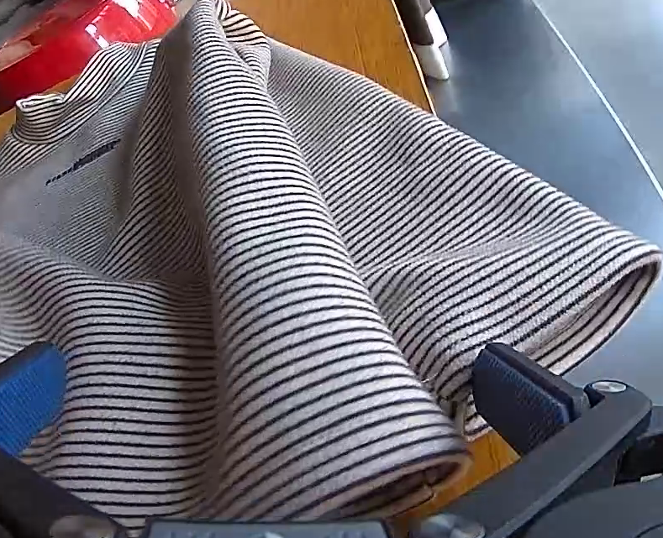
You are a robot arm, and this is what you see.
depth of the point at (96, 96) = 0.409 m
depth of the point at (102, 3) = 0.611 m
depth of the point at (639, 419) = 0.083 m
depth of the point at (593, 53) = 1.149 m
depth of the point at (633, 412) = 0.085 m
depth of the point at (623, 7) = 1.208 m
